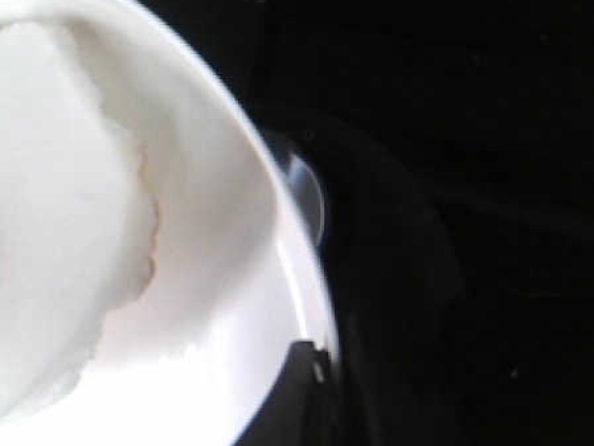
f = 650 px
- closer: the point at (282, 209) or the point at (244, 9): the point at (282, 209)
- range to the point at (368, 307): 7 inches
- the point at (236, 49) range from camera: 7 inches
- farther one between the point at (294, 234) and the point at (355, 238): the point at (355, 238)
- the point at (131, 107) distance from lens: 5 inches
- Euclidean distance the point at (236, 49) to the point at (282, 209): 3 inches
